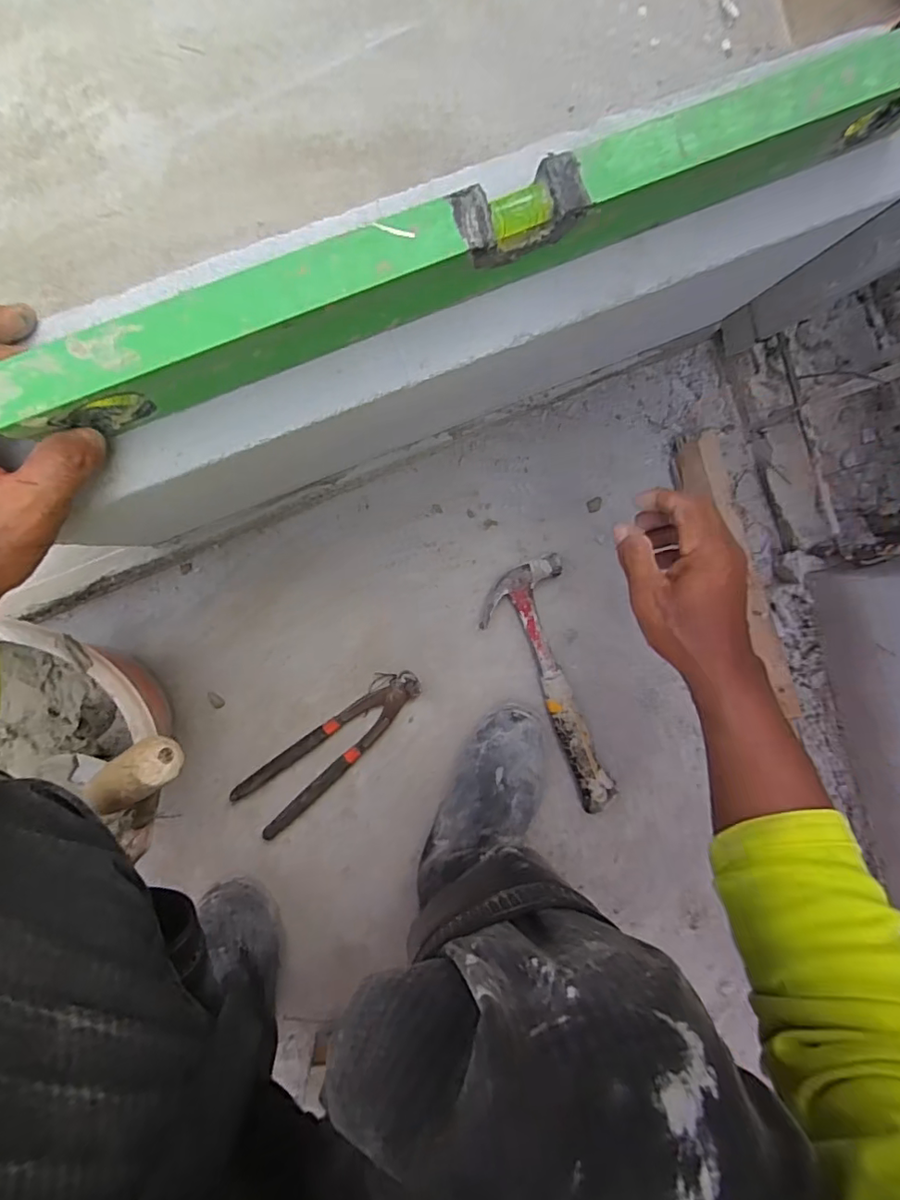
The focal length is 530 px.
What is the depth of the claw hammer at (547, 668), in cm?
56.7
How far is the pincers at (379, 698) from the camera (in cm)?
55.5
